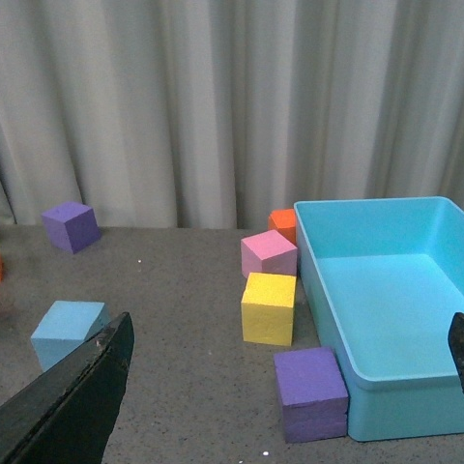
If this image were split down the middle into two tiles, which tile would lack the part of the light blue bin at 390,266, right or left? left
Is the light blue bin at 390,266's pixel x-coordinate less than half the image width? no
